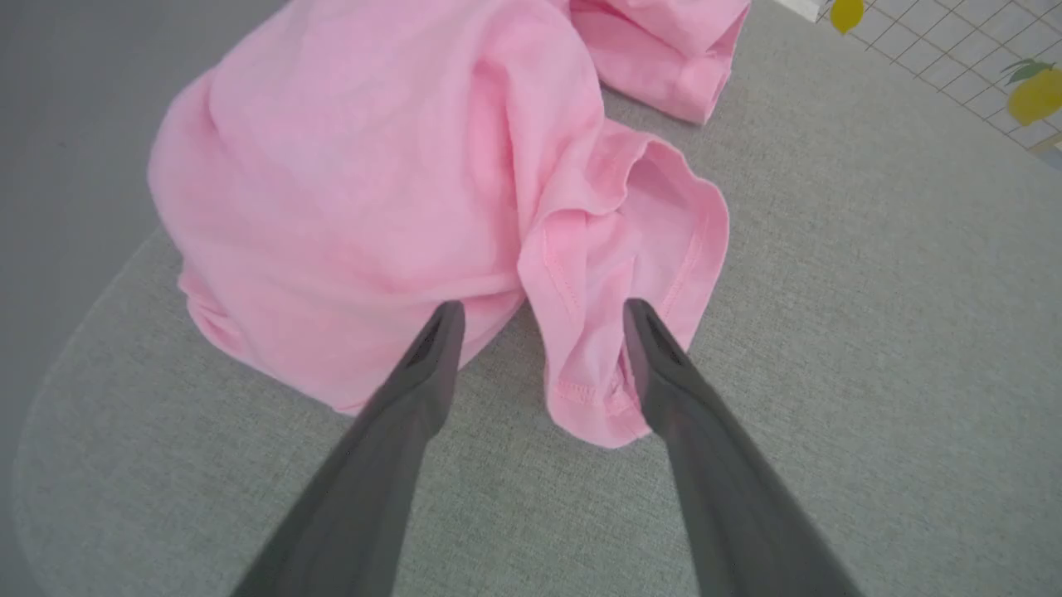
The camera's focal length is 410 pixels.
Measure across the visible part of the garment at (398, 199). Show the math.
Real size ≈ 22.6 cm
Edge pixels: (150, 178), (728, 228)
Size in pixels = √((728 − 150)² + (228 − 178)²) = 580 px
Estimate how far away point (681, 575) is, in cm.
15.0
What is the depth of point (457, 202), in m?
0.145
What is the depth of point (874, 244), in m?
0.205
